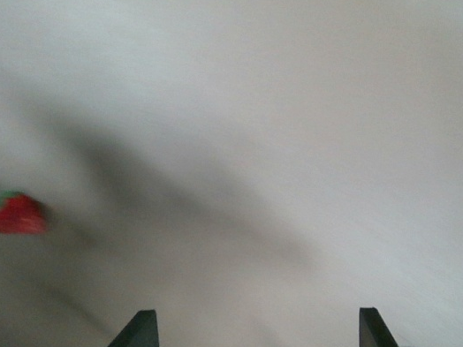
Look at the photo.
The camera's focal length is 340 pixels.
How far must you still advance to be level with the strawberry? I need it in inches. Approximately 3.5 in
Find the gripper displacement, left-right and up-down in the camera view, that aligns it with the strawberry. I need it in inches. Left: 7.1 in, then up: 1.3 in
